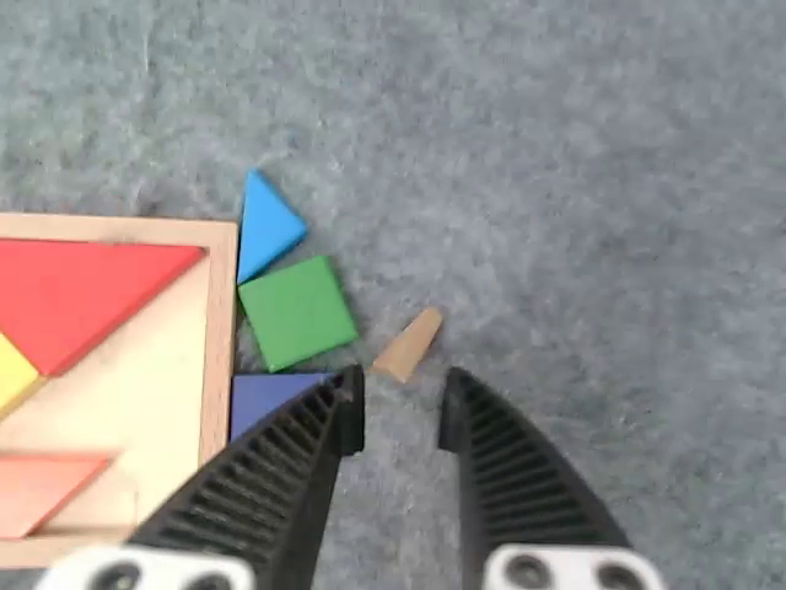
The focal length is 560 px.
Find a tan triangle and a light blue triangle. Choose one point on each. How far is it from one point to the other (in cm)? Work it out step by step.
Tan triangle: at (402, 355), depth: about 22.1 cm
Light blue triangle: at (272, 230), depth: about 21.7 cm
Offset in the image plane: about 7.1 cm
Depth offset = 22.1 - 21.7 = 0.4 cm
Straight-line distance = sqrt(offset in the image plane^2 + depth offset^2) = sqrt(7.1^2 + 0.4^2) = 7.1 cm
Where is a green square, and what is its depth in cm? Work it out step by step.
Position in the image: (296, 306)
Edges: (254, 330), (341, 294)
Size in the image = sqrt((341 - 254)^2 + (330 - 294)^2) = 94 px
True size: about 3.5 cm
Depth = focal length * true size / size in the image = 560 * 3.5 / 94 = 20.9 cm
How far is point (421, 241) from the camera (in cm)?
23.1
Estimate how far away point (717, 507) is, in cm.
22.4
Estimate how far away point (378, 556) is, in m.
0.206
